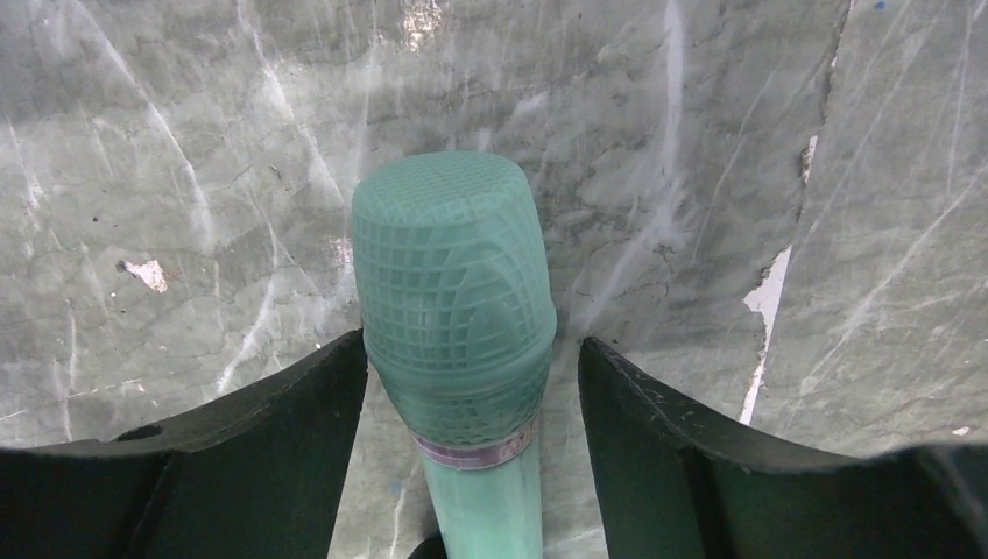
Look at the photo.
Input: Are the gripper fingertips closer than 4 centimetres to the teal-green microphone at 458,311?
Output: No.
